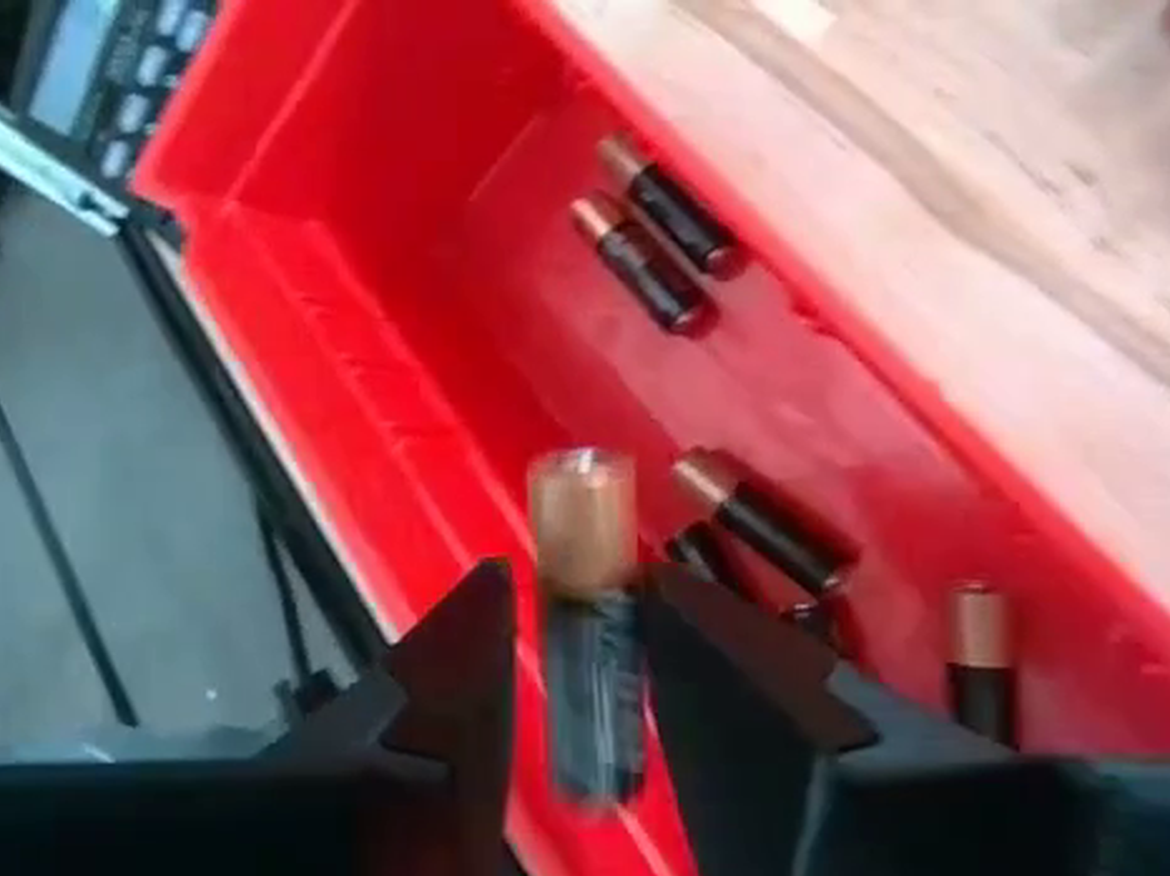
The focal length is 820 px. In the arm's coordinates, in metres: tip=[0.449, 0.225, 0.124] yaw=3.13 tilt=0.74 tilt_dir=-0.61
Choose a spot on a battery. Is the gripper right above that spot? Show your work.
Battery: pixel (578, 543)
Where the gripper would land: (592, 591)
Error right in the image ≈ 0.002 m
Error up in the image ≈ 0.007 m
Image right, in the arm's axes = (cos(yaw), sin(yaw)) = (cos(3.13), sin(3.13)) = (-1.000, 0.012)
Image up, in the arm's axes = (-sin(yaw), cos(yaw)) = (-0.012, -1.000)
Move = error right · image right + error up · image up = 0.002 · (-1.000, 0.012) + 0.007 · (-0.012, -1.000) = (-0.002, -0.007) m
Goal = tip + move = (0.449, 0.225) + (-0.002, -0.007) = (0.447, 0.218) m
Distance to move = √((-0.002)² + (-0.007)²) = 0.007 m
Lined up (within 0.02 m)? 0.007 < 0.02, so yes
